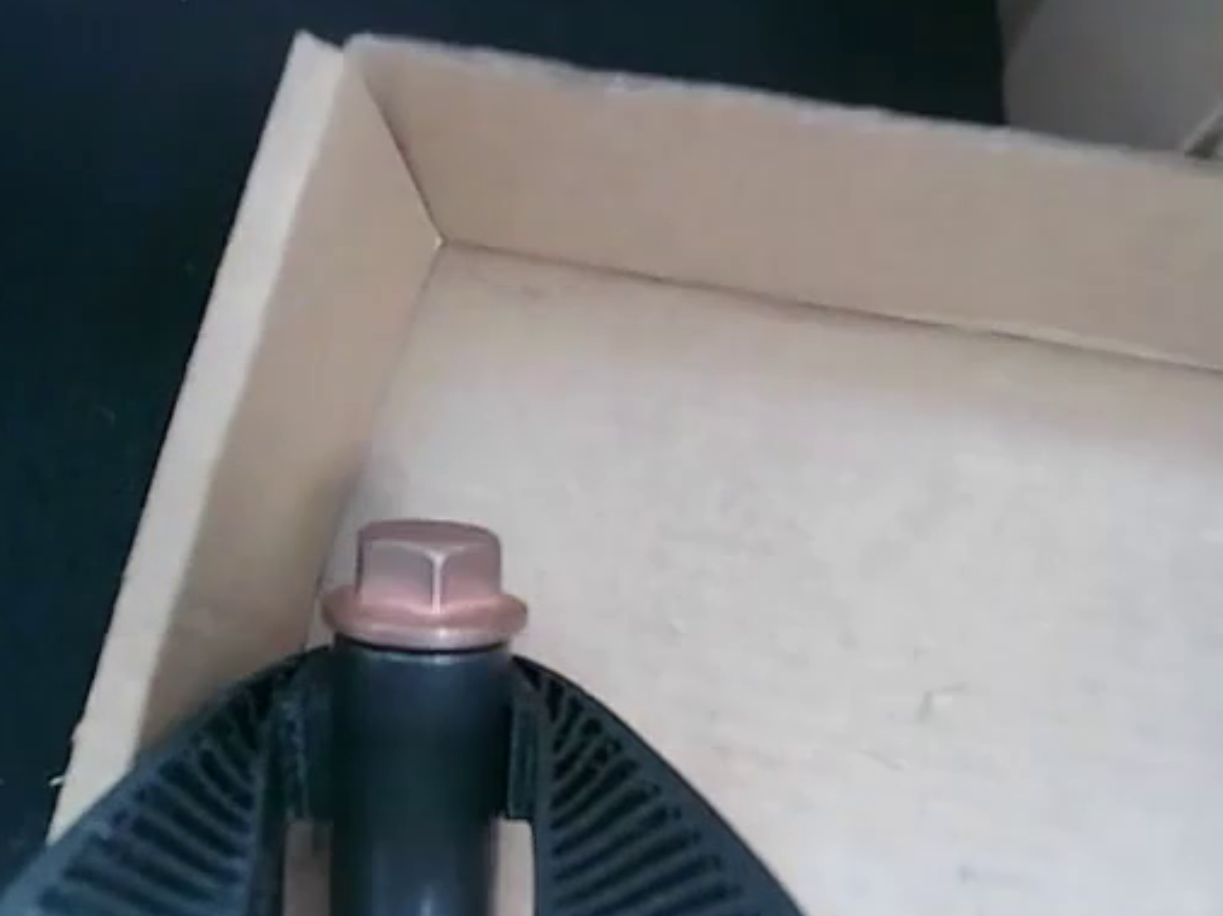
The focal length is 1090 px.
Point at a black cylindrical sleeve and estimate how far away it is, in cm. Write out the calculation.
Location: (416, 839)
Edge pixels: (332, 806), (499, 806)
Apparent size = 499 - 332 = 167 px
Real size: about 1.8 cm
Depth = focal length * real size / apparent size = 1090 * 1.8 / 167 = 11.7 cm
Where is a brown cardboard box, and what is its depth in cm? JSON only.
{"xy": [764, 180], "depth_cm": 12.2}
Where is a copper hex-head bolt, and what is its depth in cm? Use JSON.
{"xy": [426, 583], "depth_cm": 11.4}
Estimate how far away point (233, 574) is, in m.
0.117
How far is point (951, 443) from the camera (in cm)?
14.0
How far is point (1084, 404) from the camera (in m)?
0.139
